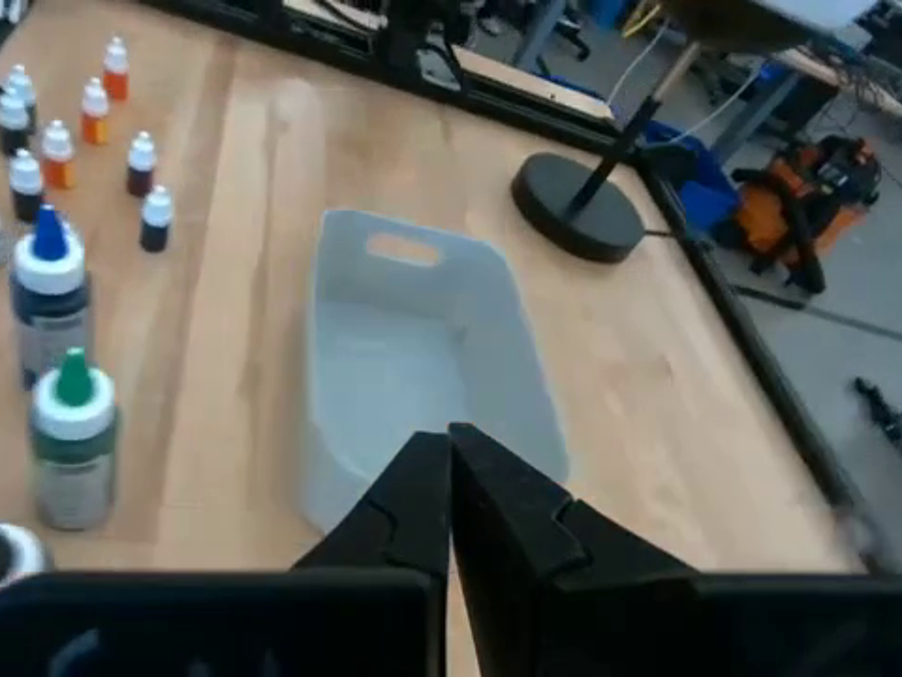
If a tool sits on the right side of the white cap at pixel (141, 158) in the camera's view and pushes it sideways, will the white cap at pixel (141, 158) move away from the gripper?
yes

Which half of the photo, right or left, would you crop off to keep the white cap at pixel (141, 158)?
right

